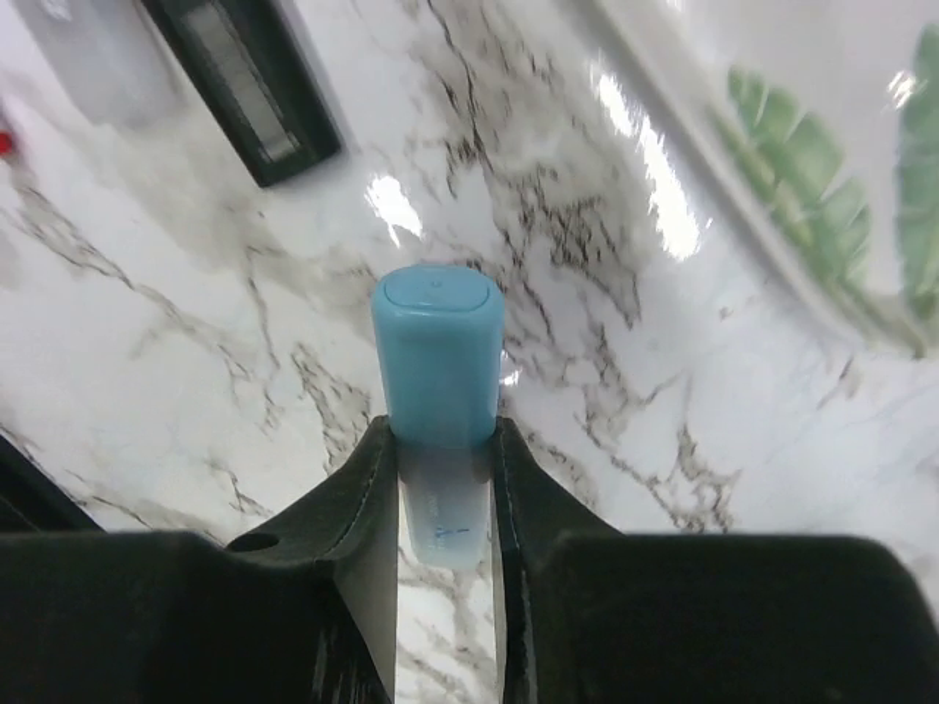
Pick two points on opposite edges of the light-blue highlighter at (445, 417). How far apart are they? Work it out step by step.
Actual size ≈ 2.2 cm
Edge pixels: (389, 417), (495, 417)
Size in the image = 495 − 389 = 106 px
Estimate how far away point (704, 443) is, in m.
0.182
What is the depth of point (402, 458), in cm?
13.3
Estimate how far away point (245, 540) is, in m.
0.074
